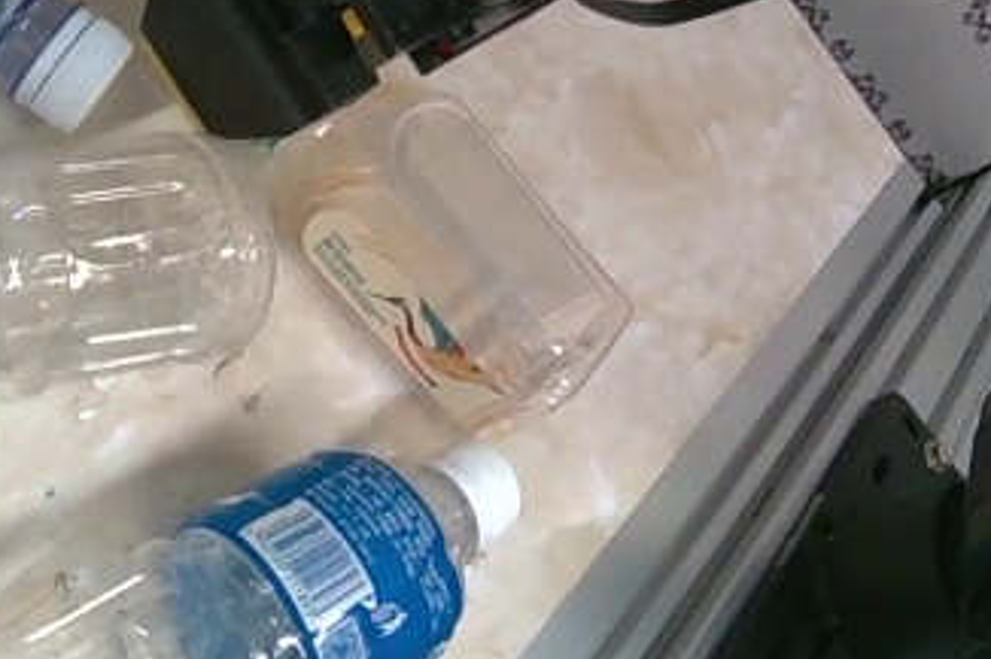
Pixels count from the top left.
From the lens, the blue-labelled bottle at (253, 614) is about 11 in away.
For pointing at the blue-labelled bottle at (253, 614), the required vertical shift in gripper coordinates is down.
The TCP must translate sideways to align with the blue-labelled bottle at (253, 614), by 3 in left.
